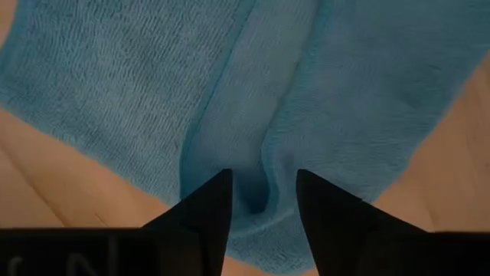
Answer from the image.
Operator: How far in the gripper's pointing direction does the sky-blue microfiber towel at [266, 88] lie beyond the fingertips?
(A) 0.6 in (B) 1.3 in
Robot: (B) 1.3 in
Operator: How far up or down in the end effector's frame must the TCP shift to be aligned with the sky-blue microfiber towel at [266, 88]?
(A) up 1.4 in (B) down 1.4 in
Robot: (A) up 1.4 in
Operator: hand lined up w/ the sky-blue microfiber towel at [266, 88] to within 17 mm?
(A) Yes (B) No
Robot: (B) No
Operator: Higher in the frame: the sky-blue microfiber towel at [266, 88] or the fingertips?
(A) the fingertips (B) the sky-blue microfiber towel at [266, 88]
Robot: (B) the sky-blue microfiber towel at [266, 88]
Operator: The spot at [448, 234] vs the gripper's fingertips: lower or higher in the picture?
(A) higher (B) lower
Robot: (B) lower
